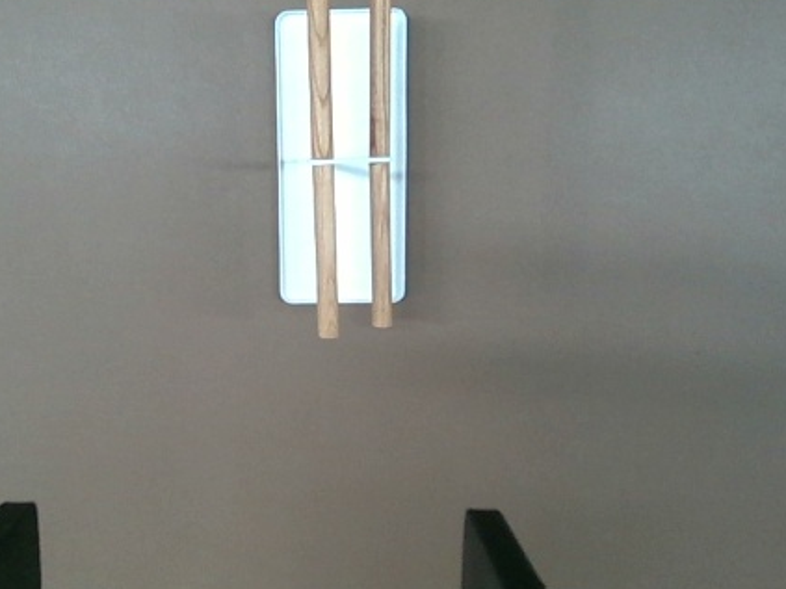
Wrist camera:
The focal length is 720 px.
In image terms, is the rack located at x=342, y=151 left of the end effector? Answer in JSON.
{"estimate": false}
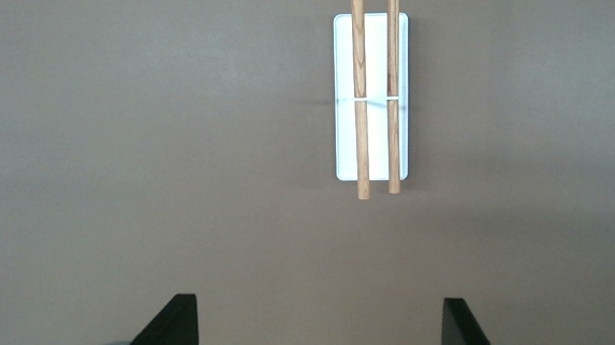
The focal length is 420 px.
In image terms, is the rack located at x=369, y=96 left of the end effector? Answer in JSON.
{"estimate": false}
